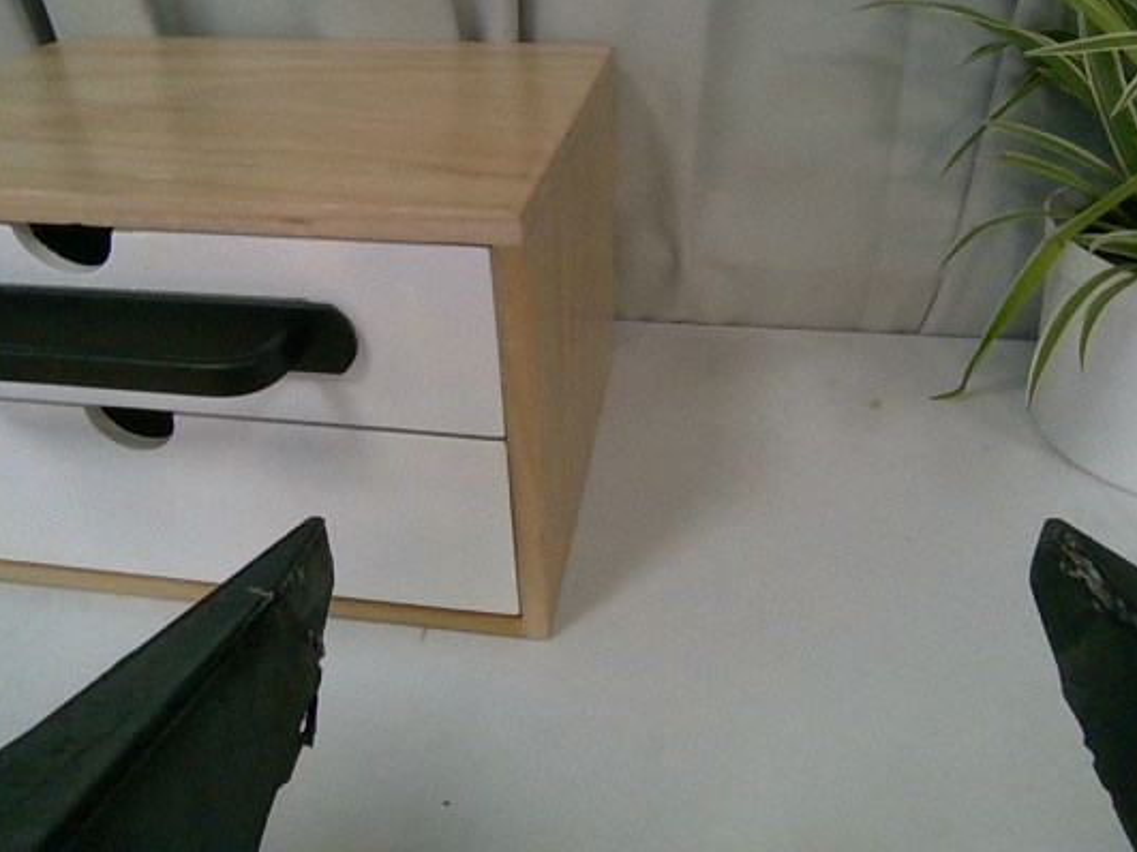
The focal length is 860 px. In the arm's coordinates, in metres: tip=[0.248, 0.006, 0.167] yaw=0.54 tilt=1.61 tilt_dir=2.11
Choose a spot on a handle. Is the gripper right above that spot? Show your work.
Handle: at (123, 343)
Where the gripper would land: below the image
Offset right in the image ≈ -0.174 m
Offset up in the image ≈ 0.182 m
Image right, in the arm's axes = (cos(yaw), sin(yaw)) = (cos(0.54), sin(0.54)) = (0.858, 0.514)
Image up, in the arm's axes = (-sin(yaw), cos(yaw)) = (-0.514, 0.858)
Move = offset right * image right + offset up * image up = -0.174 * (0.858, 0.514) + 0.182 * (-0.514, 0.858) = (-0.243, 0.067) m
New position = tip + move = (0.248, 0.006) + (-0.243, 0.067) = (0.005, 0.073) m
Length of the move = sqrt((-0.243)^2 + 0.067^2) = 0.252 m
Lined up (within 0.02 m)? 0.252 >= 0.02, so no
